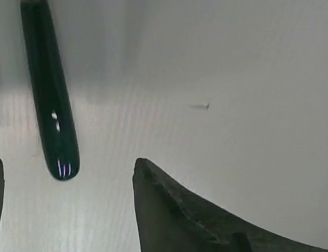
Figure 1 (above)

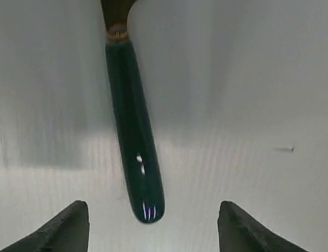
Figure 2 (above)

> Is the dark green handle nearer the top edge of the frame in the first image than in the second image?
yes
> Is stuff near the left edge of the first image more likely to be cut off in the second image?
no
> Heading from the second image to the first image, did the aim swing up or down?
down
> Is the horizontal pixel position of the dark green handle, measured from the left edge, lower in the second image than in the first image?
no
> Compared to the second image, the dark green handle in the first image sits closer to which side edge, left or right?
left
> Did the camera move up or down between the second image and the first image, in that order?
down
